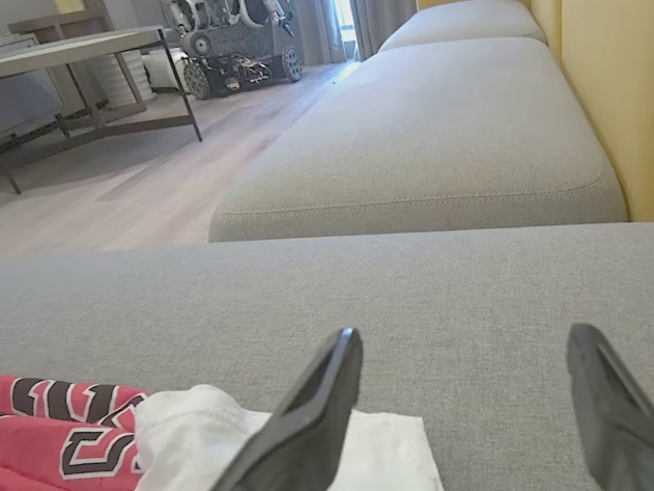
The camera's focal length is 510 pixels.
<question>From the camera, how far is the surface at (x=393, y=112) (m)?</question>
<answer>0.894 m or so.</answer>
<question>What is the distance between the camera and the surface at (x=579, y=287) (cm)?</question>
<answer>Estimated at 32.3 cm.</answer>
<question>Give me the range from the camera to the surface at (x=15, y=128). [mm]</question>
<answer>It's roughly 2711 mm from the lens.</answer>
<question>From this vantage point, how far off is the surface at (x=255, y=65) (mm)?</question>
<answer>Around 3448 mm.</answer>
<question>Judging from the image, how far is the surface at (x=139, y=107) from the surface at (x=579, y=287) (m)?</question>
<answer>About 3.435 m apart.</answer>
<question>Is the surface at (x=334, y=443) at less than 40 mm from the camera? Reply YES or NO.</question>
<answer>NO.</answer>
